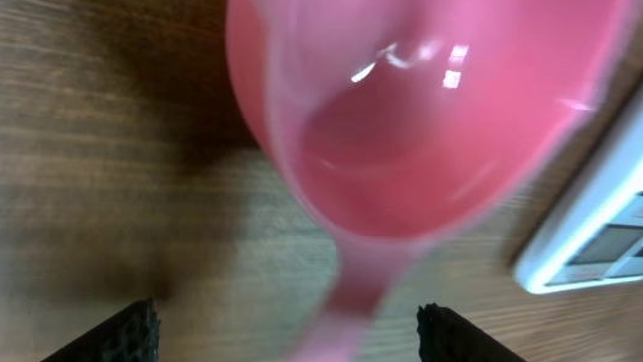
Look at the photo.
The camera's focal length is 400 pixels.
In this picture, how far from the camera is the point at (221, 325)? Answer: Approx. 11.6 centimeters
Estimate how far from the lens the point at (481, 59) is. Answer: Approx. 9.4 centimeters
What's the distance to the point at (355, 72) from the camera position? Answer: Approx. 9.0 centimeters
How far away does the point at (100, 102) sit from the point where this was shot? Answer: Approx. 7.0 centimeters
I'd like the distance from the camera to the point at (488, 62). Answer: Approx. 9.3 centimeters
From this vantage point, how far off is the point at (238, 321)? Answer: Approx. 11.9 centimeters
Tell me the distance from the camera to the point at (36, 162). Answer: Approx. 7.0 centimeters
